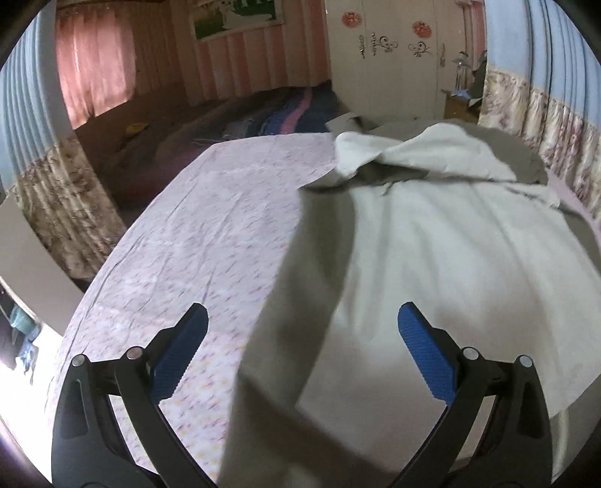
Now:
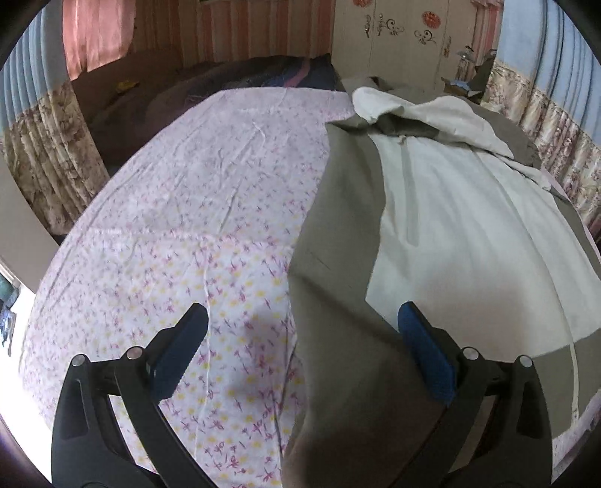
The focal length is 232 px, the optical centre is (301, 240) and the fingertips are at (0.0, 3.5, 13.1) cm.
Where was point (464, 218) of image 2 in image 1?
[443, 288]
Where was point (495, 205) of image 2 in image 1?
[490, 258]
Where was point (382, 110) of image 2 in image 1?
[360, 162]
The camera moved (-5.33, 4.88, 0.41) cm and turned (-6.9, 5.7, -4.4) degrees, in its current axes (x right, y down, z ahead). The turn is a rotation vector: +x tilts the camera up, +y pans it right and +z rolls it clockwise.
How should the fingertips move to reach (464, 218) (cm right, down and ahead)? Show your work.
Same point in image 1: (443, 288)
Lens distortion: too large to triangulate
Depth ≈ 18.0 cm
Right of the camera ≈ 15.5 cm
Down from the camera ≈ -2.1 cm
From the fingertips = (right, down, depth) − fingertips = (15.5, -2.1, 18.0) − (0.0, 3.5, 13.1) = (15.5, -5.6, 4.9) cm
Would the fingertips close on that exact spot? no
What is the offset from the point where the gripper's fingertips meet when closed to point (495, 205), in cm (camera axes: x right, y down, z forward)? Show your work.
Same point in image 1: (490, 258)
Lens distortion: too large to triangulate
Depth ≈ 19.4 cm
Right of the camera ≈ 22.3 cm
Down from the camera ≈ -4.0 cm
From the fingertips = (right, down, depth) − fingertips = (22.3, -4.0, 19.4) − (0.0, 3.5, 13.1) = (22.3, -7.5, 6.3) cm
Would the fingertips close on that exact spot? no
